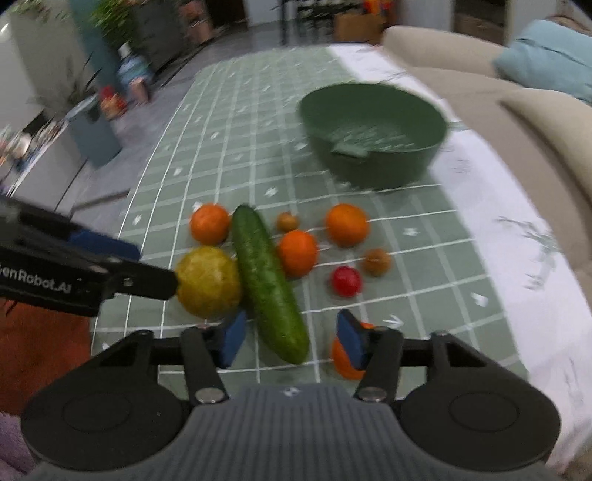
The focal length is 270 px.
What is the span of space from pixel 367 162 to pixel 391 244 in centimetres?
8.7

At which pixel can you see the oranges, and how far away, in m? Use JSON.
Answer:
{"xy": [298, 252], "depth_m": 0.243}

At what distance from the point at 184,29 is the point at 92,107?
10.874ft

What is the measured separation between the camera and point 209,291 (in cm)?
21.2

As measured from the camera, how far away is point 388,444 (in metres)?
0.04

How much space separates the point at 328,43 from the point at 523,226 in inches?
114.84

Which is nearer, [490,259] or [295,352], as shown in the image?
[295,352]

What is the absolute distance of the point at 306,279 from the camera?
265 mm

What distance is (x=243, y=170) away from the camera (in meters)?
0.38

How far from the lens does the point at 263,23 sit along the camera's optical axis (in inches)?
138.80

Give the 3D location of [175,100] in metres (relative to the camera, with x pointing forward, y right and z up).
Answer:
(1.729, -0.862, 1.110)

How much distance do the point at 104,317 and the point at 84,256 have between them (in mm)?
235

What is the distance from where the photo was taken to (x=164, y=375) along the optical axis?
0.736 ft

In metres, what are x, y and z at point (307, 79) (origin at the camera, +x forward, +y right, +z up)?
(0.579, 0.039, 0.410)

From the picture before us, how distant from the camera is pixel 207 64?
2.33m

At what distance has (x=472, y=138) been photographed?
1.255 feet

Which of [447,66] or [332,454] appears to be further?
[447,66]

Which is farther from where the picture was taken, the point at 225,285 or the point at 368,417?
the point at 225,285
